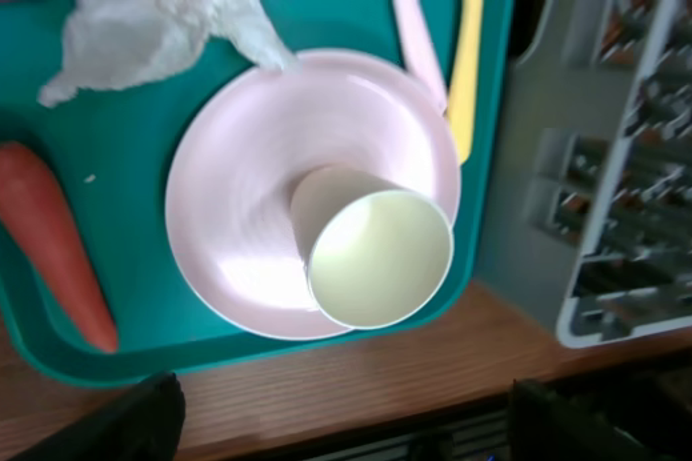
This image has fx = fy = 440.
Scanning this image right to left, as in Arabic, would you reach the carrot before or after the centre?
After.
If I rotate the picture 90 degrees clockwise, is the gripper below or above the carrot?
Below.
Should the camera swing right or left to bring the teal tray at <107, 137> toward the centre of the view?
Left.
